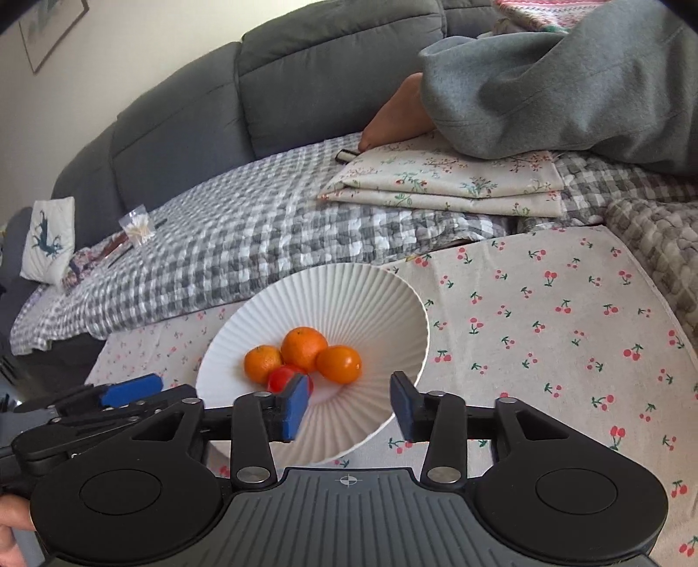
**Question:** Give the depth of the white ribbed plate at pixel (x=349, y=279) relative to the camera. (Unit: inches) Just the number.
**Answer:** 12.6

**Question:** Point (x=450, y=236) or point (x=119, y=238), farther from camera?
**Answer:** point (x=119, y=238)

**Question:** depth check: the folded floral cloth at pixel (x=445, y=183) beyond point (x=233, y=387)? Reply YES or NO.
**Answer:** YES

